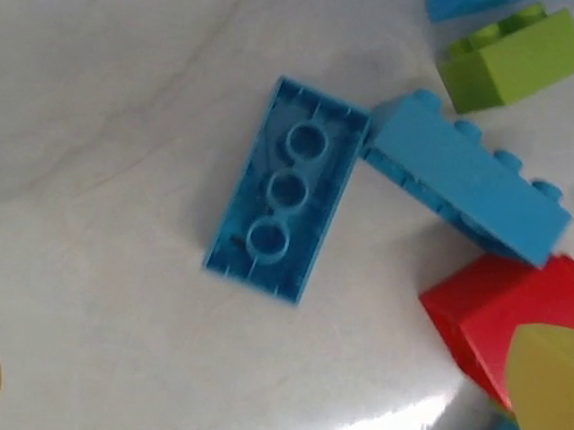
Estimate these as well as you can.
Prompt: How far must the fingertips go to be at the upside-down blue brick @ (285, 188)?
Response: 0.079 m

